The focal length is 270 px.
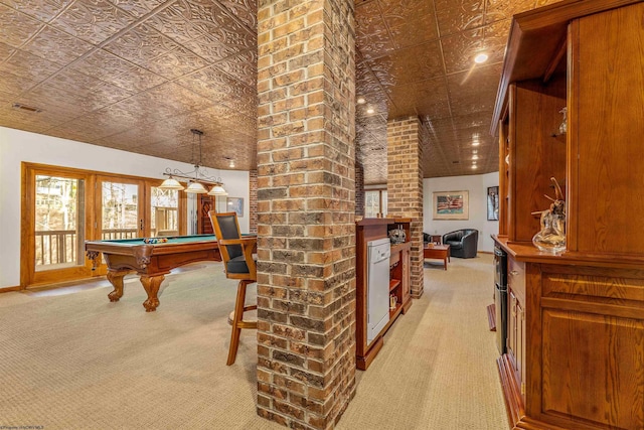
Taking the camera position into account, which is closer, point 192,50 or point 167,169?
point 192,50

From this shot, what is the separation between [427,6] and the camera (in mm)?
1860

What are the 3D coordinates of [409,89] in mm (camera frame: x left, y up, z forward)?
(-989, 1429, 3094)

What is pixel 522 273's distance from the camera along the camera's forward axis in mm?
1450

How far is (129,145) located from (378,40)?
548 cm

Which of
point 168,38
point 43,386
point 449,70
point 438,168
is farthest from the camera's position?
point 438,168

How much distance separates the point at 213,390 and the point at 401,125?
12.5 feet

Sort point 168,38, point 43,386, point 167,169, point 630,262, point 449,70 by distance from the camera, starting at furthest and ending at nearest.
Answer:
point 167,169 > point 449,70 > point 168,38 > point 43,386 > point 630,262

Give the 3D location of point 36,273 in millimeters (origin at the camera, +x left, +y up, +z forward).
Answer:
(5022, -1027, 4793)

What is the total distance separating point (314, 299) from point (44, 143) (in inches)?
244

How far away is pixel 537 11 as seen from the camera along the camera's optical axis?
1.37m

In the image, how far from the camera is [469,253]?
7.86 meters

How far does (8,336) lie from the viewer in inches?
104

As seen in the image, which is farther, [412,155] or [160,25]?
[412,155]

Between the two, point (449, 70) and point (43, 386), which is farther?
point (449, 70)

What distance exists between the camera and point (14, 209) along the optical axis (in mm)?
4523

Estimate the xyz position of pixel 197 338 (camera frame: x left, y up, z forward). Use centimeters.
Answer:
(120, -120, 264)

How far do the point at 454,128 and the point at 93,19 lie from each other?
4.63m

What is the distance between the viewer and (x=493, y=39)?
2.21 meters

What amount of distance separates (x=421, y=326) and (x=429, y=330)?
11 cm

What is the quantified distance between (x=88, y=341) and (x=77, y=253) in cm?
396

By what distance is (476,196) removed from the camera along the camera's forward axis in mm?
9273

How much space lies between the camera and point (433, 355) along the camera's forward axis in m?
2.28
